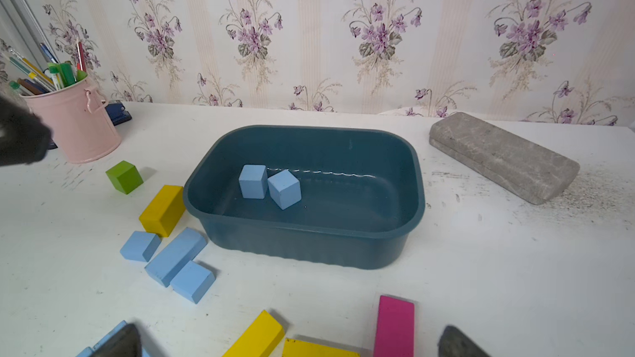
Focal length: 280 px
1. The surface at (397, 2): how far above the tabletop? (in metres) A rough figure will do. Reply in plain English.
Relative to the tabletop, the height of the surface at (397, 2) is 0.16 m.
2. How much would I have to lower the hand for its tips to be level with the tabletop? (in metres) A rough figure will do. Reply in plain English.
The tool tip's height over the tabletop is 0.16 m.
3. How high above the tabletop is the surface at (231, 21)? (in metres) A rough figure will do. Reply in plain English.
The surface at (231, 21) is 0.15 m above the tabletop.
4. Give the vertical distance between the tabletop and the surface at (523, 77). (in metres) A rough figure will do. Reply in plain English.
The surface at (523, 77) is 0.05 m above the tabletop.
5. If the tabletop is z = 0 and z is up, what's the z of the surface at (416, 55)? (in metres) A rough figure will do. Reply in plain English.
The surface at (416, 55) is 0.08 m above the tabletop.
